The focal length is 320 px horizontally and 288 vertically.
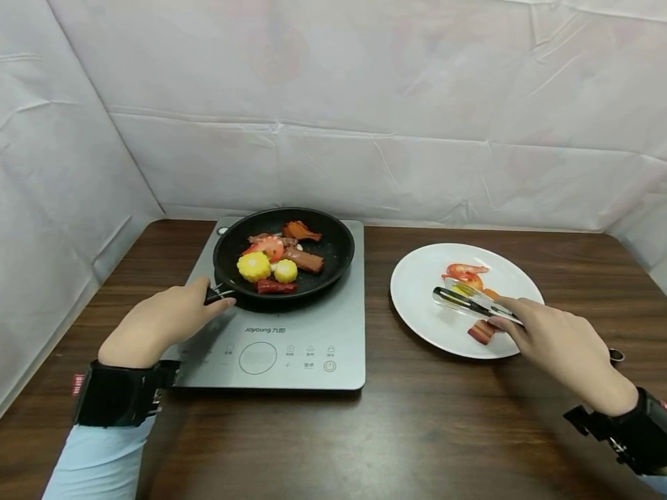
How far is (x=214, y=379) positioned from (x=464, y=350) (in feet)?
1.10

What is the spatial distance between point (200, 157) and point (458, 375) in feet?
1.81

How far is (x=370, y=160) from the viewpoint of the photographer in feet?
1.80

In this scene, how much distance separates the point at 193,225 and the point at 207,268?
22.5 cm

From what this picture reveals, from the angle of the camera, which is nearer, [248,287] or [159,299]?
[159,299]

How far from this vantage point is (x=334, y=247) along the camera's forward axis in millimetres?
549

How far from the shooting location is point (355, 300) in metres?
0.48

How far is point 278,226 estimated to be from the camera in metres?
0.58

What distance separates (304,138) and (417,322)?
0.37 metres

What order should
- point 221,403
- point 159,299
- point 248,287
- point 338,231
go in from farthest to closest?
point 338,231 → point 248,287 → point 221,403 → point 159,299

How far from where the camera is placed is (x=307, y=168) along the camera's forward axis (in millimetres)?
570

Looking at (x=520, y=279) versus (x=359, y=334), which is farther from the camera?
(x=520, y=279)

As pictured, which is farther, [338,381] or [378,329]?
[378,329]

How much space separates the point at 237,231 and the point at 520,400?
1.627 feet

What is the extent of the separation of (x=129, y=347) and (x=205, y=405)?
0.557ft

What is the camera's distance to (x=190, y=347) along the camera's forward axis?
0.43 meters

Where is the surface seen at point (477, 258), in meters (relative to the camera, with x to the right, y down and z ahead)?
(0.259, 0.017, 0.561)

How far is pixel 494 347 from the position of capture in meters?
0.46

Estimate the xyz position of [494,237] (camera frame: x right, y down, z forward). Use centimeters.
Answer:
(34.8, -3.1, 67.1)

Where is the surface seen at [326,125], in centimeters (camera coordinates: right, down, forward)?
(-1.0, -21.7, 50.7)

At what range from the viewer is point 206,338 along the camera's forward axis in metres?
0.45

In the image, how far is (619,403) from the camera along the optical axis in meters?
0.28

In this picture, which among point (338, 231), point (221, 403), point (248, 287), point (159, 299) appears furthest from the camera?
point (338, 231)
